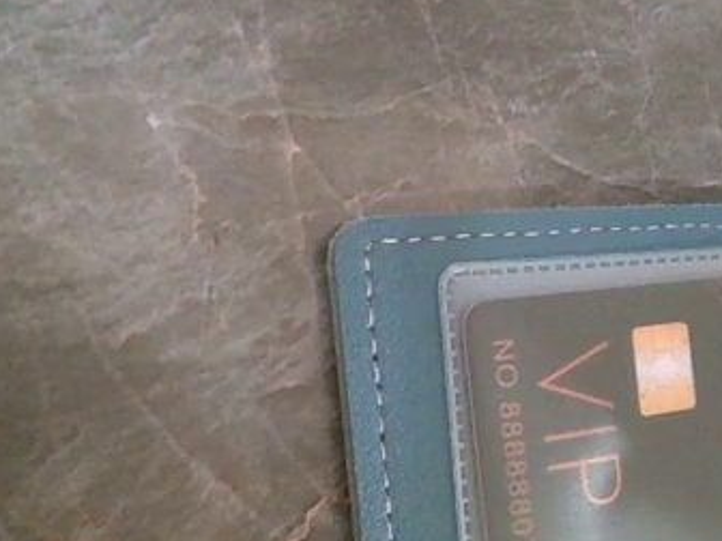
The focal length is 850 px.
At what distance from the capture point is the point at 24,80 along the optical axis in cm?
8.3

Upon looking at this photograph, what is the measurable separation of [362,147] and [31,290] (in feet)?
0.13

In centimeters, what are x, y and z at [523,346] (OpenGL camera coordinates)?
(1.9, -0.9, -9.8)

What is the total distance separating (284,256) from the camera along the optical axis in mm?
92

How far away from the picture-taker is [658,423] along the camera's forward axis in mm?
103

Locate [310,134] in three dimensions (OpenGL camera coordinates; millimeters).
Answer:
(-5, 15, -95)

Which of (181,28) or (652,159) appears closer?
(181,28)

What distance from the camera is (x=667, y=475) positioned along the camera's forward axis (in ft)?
0.34

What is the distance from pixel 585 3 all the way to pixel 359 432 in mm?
66

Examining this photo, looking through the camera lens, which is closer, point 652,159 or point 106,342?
point 106,342

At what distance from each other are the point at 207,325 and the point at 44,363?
16 millimetres

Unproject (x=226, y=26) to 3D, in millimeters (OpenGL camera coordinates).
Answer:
(-14, 25, -92)

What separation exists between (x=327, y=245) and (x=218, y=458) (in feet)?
0.09

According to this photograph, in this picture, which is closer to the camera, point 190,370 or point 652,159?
point 190,370

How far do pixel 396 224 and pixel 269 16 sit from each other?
2.6 cm

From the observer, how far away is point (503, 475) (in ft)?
0.31

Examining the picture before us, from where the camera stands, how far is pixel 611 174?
0.11m

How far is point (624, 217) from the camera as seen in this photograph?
108 mm

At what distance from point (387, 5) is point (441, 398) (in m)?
0.05

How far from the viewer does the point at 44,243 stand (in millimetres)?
82

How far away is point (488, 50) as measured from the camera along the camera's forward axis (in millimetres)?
107
